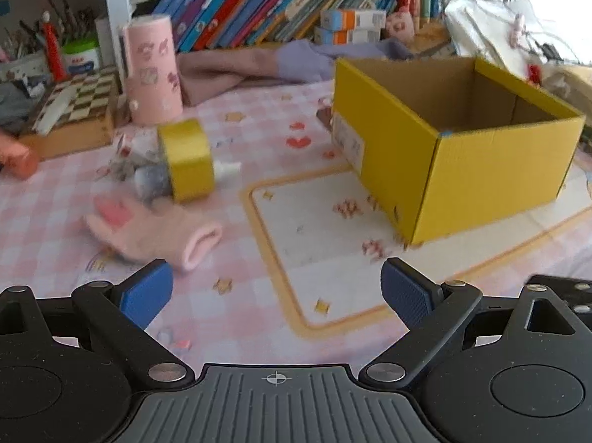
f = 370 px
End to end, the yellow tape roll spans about 3.1 inches.
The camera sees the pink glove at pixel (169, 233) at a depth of 12.8 inches.
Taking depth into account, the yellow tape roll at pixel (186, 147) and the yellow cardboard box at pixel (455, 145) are 9.3 inches apart.
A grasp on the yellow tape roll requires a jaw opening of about 1.6 inches.
